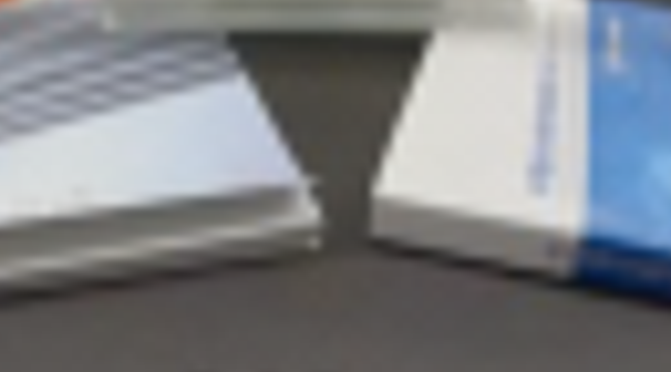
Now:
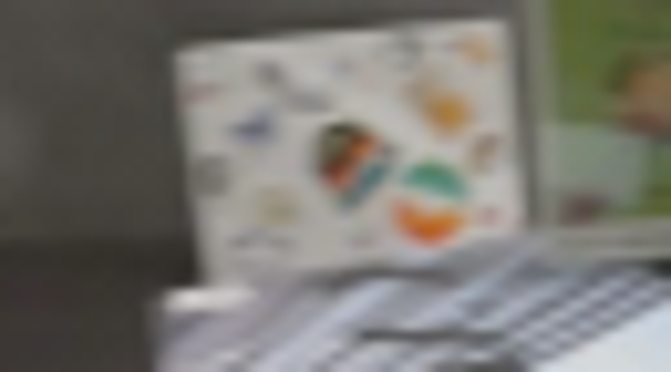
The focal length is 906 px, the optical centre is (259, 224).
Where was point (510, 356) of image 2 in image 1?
out of view
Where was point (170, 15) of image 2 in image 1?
out of view
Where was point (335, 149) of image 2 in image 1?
out of view
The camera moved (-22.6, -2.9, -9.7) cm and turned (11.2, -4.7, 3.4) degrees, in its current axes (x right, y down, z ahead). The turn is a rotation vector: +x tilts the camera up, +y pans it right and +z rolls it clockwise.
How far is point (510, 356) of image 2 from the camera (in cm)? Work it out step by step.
Match in image 1: out of view, so can't triangulate
Depth: about 45.8 cm
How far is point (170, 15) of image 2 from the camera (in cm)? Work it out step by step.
Match in image 1: out of view, so can't triangulate
Depth: about 60.0 cm
